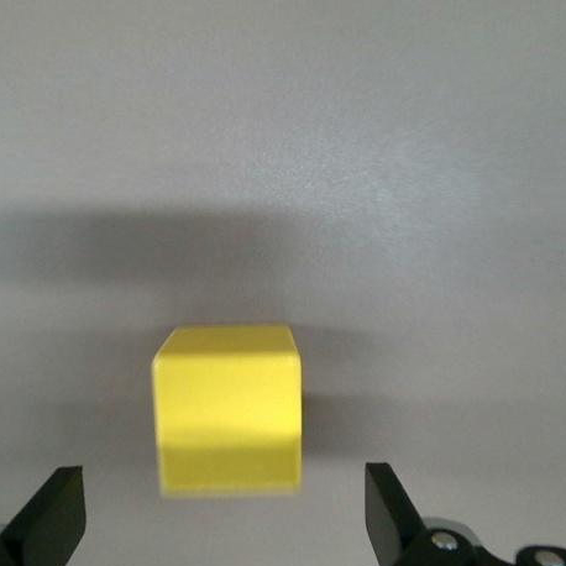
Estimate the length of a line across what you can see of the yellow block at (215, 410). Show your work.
Physical span: about 4.8 cm
Endpoints: (154, 413), (302, 407)
Span in the image = sqrt((302 - 154)^2 + (413 - 407)^2) = 148 px
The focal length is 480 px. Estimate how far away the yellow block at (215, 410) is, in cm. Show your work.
Distance from the camera = focal length * physical span / span in the image = 480 * 4.8 / 148 = 15.6 cm
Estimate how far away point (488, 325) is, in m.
0.20
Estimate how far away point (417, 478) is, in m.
0.21
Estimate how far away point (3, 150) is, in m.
0.19
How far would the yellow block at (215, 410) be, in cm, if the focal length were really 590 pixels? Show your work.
Distance from the camera = focal length * physical span / span in the image = 590 * 4.8 / 148 = 19.1 cm
